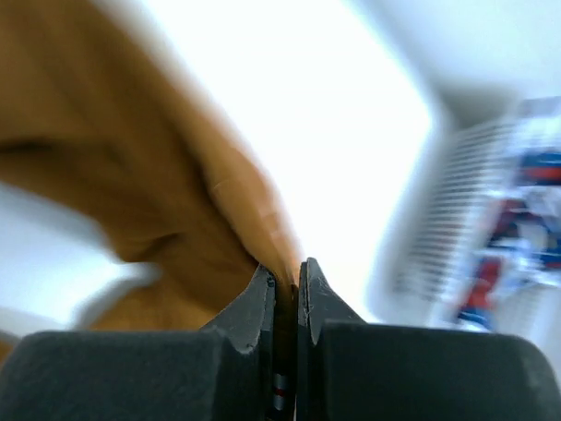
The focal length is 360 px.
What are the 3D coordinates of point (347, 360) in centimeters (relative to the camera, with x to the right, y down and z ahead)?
(0.6, 1.4, 3.4)

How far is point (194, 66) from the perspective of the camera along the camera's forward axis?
33.4cm

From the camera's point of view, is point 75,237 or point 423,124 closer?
point 75,237

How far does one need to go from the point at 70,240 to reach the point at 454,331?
0.322 meters

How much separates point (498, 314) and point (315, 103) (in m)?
0.442

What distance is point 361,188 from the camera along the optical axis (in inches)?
18.10

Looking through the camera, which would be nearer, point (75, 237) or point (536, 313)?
point (75, 237)

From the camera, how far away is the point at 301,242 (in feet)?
1.373

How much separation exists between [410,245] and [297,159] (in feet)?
0.684

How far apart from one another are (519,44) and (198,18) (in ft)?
1.150

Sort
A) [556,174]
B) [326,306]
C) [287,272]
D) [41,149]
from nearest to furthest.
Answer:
[326,306]
[287,272]
[41,149]
[556,174]

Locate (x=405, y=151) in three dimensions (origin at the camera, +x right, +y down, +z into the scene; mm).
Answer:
(172, -80, 495)

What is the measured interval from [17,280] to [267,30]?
1.037 feet

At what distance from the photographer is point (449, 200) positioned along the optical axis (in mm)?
452

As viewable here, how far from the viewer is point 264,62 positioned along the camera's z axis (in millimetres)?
370

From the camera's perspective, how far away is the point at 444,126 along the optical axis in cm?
53.5

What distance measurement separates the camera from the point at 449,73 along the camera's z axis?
0.478 m

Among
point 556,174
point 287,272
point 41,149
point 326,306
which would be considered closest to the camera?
point 326,306

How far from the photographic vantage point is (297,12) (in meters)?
0.383

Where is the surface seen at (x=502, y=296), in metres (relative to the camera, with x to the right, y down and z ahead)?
(0.352, 0.137, 0.567)

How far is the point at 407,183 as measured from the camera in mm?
504

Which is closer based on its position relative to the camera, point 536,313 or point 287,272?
point 287,272

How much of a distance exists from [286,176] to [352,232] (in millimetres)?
121
